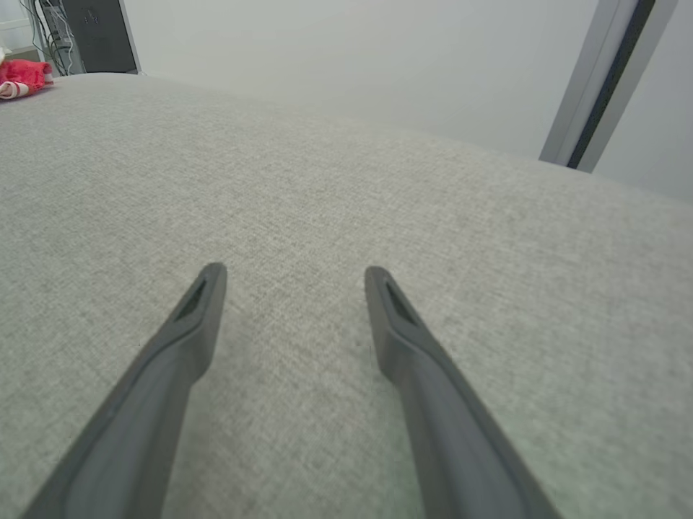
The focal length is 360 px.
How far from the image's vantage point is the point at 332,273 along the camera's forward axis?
0.13 metres

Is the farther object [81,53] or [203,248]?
[81,53]

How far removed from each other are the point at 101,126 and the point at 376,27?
435mm

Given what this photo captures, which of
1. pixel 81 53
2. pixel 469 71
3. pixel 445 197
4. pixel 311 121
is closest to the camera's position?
pixel 445 197

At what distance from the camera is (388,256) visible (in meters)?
0.14

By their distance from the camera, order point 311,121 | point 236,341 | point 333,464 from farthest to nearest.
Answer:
1. point 311,121
2. point 236,341
3. point 333,464

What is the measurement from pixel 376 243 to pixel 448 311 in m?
0.04

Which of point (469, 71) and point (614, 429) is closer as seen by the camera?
point (614, 429)

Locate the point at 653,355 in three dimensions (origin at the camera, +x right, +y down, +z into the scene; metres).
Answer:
(0.089, 0.028, 0.110)

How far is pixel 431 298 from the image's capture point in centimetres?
12.0

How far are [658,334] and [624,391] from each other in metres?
0.03

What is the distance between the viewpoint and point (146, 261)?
0.12m

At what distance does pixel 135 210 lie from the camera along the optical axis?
149mm

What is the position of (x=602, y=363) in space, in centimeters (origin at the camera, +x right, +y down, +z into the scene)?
(7.1, 2.9, 10.6)

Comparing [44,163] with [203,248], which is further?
[44,163]

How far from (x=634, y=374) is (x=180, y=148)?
231 mm

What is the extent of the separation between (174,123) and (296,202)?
0.496 ft

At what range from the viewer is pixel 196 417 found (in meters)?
0.08

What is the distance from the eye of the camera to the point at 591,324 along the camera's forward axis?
11.8 centimetres

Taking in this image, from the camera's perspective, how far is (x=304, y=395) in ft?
0.30

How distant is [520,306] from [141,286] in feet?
0.42

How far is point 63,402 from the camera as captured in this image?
3.24 inches

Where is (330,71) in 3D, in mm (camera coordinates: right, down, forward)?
(-29, -321, 592)
